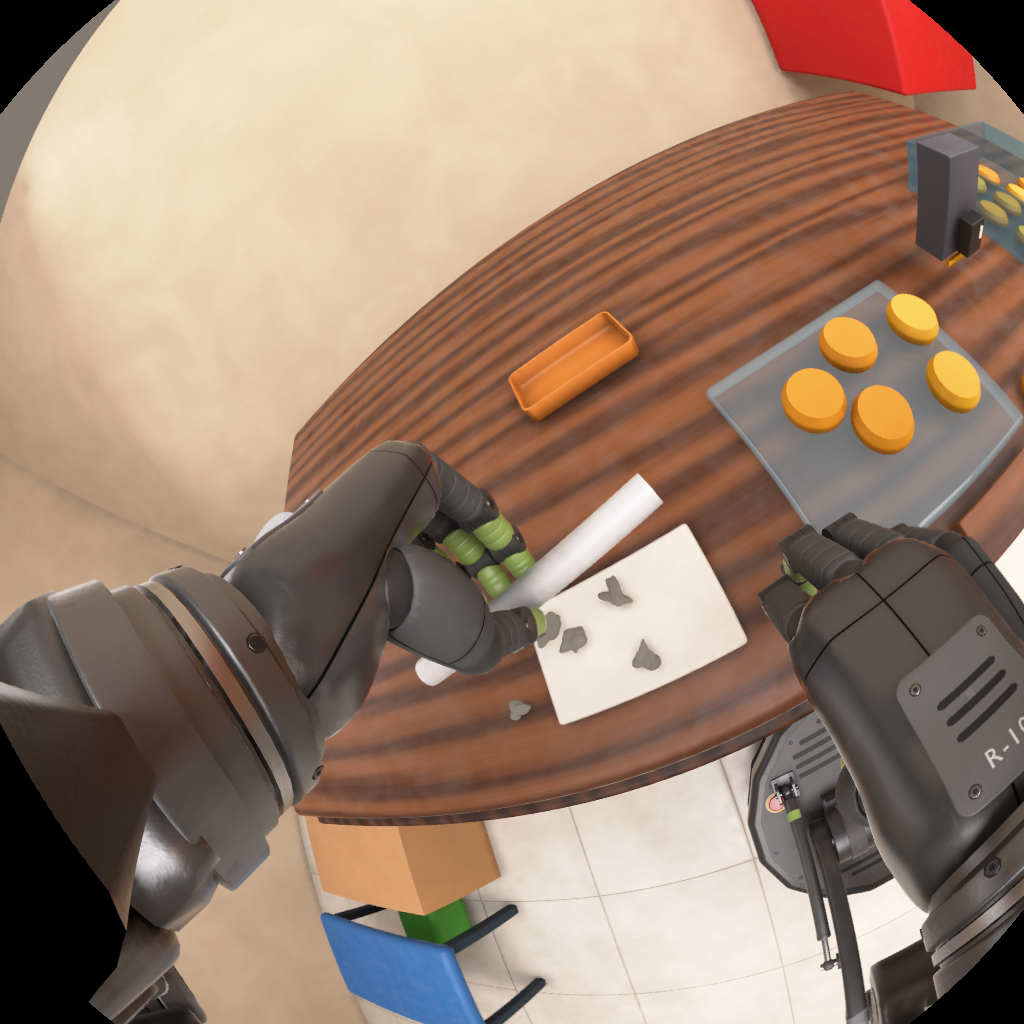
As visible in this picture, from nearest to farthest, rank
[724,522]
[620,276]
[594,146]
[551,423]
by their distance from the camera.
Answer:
1. [724,522]
2. [551,423]
3. [620,276]
4. [594,146]

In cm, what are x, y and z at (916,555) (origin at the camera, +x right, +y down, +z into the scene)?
(11.5, 1.2, 6.8)

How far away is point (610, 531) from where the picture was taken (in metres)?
0.17

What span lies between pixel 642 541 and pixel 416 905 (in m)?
1.12

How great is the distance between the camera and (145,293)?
0.78m

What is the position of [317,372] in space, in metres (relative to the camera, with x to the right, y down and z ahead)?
(-0.757, -0.543, 1.326)

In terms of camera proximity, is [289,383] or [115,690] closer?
[115,690]

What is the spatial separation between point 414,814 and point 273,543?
1.530ft

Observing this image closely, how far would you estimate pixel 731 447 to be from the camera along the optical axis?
0.33 metres

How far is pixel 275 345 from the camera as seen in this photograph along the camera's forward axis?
46.10 inches

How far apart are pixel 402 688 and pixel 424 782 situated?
0.404 ft

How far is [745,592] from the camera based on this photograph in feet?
0.92

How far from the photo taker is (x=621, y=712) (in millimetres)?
299

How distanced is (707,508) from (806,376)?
0.16 meters

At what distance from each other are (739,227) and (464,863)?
5.309 feet

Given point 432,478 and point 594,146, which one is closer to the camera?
point 432,478

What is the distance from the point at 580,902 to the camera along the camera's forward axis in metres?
0.73

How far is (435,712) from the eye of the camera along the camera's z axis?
404 millimetres

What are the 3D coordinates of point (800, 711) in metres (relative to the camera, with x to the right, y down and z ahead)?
(0.256, 0.177, 0.248)

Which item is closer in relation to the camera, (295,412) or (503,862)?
(503,862)

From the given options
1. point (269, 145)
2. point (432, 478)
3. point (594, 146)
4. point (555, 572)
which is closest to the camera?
point (432, 478)

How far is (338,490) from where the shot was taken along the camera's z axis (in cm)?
10.2

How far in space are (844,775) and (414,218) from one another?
4.698 feet
